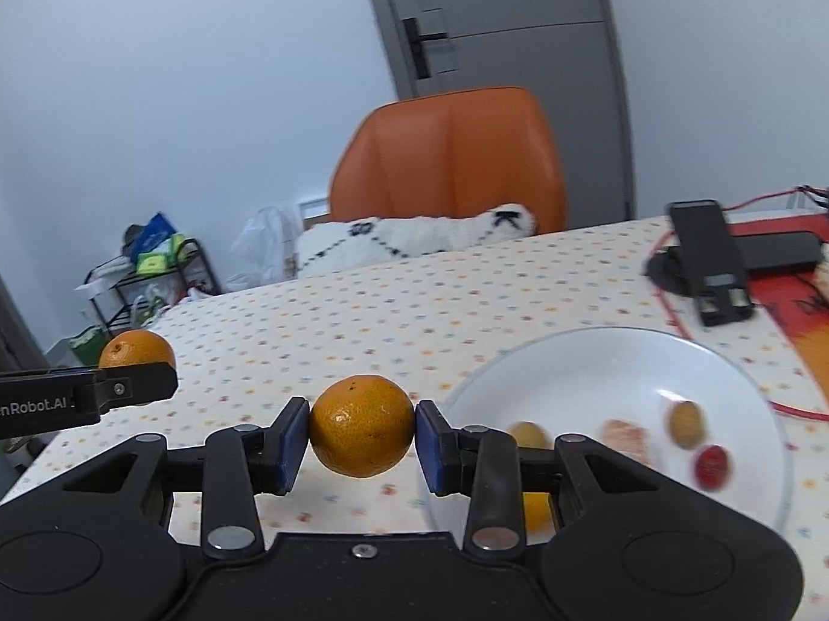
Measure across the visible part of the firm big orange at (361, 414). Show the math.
True size: about 3.1 cm
Opposite edges: (361, 375), (361, 477)
Size in pixels = 477 - 375 = 102 px
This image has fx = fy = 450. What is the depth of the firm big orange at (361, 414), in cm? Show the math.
Distance from the camera = focal length * true size / size in pixels = 450 * 3.1 / 102 = 13.7 cm
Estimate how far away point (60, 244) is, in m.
2.065
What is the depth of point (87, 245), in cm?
204.6
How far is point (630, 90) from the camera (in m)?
1.340
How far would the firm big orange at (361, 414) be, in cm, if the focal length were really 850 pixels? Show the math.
Distance from the camera = focal length * true size / size in pixels = 850 * 3.1 / 102 = 25.8 cm
